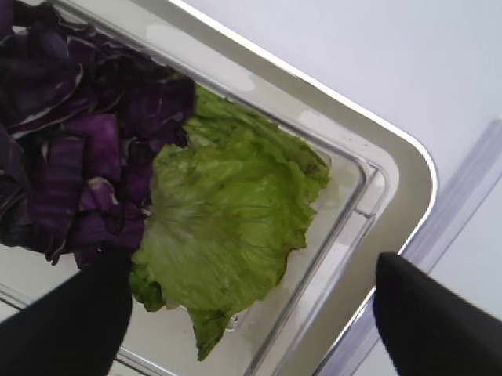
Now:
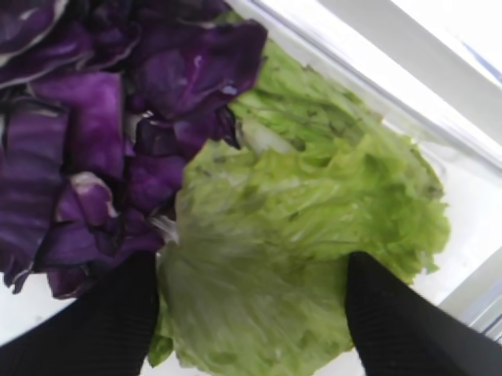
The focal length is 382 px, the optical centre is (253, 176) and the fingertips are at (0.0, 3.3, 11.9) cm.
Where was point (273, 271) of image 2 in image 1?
[214, 224]
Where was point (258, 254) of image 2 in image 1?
[202, 212]
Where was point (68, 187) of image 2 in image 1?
[86, 187]
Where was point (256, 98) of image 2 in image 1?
[198, 120]
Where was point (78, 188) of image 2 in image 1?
[93, 186]
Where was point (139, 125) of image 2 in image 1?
[129, 146]
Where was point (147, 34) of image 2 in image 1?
[129, 89]
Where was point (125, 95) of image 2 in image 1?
[119, 128]
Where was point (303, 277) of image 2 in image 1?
[238, 231]
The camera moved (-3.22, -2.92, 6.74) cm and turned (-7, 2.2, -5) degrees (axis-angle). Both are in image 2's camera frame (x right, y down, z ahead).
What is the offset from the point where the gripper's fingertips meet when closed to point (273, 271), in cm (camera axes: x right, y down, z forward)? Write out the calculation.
Same point in image 1: (214, 224)
Lens distortion: small
Without the rotation = (214, 224) rotated by (7, -2.2, 5) degrees = (197, 173)
Shift in y = 173 - 271 = -98 px
Pixels from centre = 173 - 176 = -3 px
Depth = (focal length * move down - pixels from centre * move ahead) / shift = (382 * (-2.92) - (-3) * 6.74) / (-98) = (-1115.44 - (-20.22)) / (-98) = -1095.22 / (-98) = 11.2 cm
Right of the camera = (x - centre x) * depth / focal length = (273 - 253) * 11.2 / 382 = 0.6 cm
Down from the camera = (y - centre y) * depth / focal length = (271 - 176) * 11.2 / 382 = 2.8 cm
From the fingertips = (right, down, depth) - fingertips = (0.6, 2.8, 11.2) - (0.0, 3.3, 11.9) = (0.6, -0.5, -0.7) cm
Would the fingertips close on that exact spot? yes
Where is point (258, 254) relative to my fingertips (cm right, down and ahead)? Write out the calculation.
Same point in image 1: (202, 212)
Lens distortion: small
Without the rotation = (202, 212) rotated by (7, -2.2, 5) degrees = (186, 160)
Shift in y = 160 - 254 = -94 px
Pixels from centre = 160 - 176 = -16 px
Depth = (focal length * move down - pixels from centre * move ahead) / shift = (382 * (-2.92) - (-16) * 6.74) / (-94) = (-1115.44 - (-107.84)) / (-94) = -1007.6 / (-94) = 10.7 cm
Right of the camera = (x - centre x) * depth / focal length = (258 - 253) * 10.7 / 382 = 0.1 cm
Down from the camera = (y - centre y) * depth / focal length = (254 - 176) * 10.7 / 382 = 2.2 cm
From the fingertips = (right, down, depth) - fingertips = (0.1, 2.2, 10.7) - (0.0, 3.3, 11.9) = (0.1, -1.1, -1.2) cm
Would the fingertips close on that exact spot? maybe
